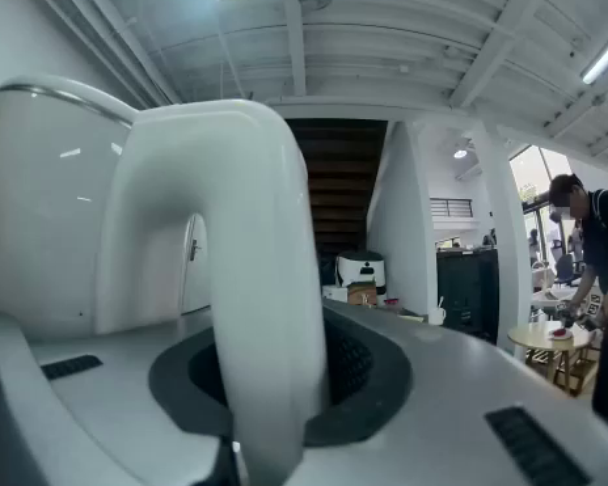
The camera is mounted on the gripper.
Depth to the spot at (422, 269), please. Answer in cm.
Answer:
167.9 centimetres.
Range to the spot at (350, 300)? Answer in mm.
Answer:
2031 millimetres.
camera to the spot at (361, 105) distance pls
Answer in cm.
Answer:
160.0 centimetres.
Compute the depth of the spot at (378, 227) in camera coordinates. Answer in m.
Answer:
2.849 metres.
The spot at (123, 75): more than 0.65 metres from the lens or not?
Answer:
Yes.
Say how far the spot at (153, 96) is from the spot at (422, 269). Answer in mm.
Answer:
3055 millimetres.
